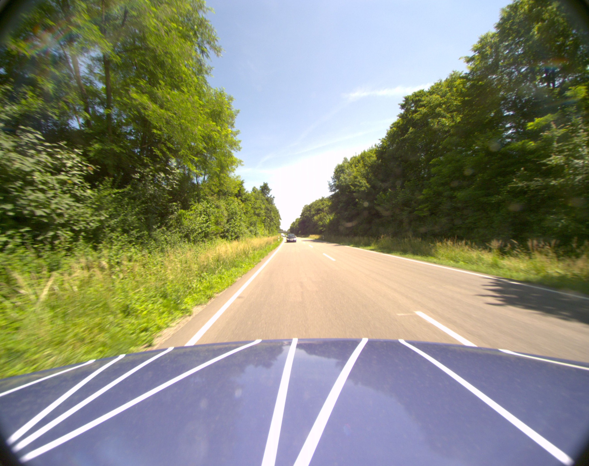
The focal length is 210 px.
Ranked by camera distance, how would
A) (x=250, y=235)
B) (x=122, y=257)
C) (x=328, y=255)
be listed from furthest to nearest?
(x=250, y=235)
(x=328, y=255)
(x=122, y=257)

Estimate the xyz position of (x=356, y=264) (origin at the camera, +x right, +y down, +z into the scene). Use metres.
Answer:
(3.17, 1.50, 10.84)

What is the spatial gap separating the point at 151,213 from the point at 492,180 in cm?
1878

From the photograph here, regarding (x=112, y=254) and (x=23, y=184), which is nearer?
(x=23, y=184)

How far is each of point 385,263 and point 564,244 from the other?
23.3ft

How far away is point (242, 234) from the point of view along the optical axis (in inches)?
930

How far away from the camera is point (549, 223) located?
9.65 metres

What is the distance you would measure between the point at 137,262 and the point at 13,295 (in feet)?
10.9

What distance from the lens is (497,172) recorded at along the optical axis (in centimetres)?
1214

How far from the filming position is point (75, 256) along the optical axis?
5.53m

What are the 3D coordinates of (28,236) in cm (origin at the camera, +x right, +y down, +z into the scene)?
(-614, 3, 475)

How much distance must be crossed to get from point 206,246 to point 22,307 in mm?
9960

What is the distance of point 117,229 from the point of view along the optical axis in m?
6.90

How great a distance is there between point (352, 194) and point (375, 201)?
7.48m

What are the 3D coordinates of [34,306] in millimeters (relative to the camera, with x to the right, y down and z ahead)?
(-4627, 1255, 3667)

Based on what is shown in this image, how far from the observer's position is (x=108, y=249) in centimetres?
651

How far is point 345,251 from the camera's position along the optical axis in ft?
57.8

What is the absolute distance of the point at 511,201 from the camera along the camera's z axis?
11.1m

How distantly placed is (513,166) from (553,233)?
21.3ft

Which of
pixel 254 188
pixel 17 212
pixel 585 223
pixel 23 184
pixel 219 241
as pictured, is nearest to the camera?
pixel 17 212

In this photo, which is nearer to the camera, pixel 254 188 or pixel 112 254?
pixel 112 254

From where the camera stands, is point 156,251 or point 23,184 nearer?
point 23,184

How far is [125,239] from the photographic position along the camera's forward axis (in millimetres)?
7230
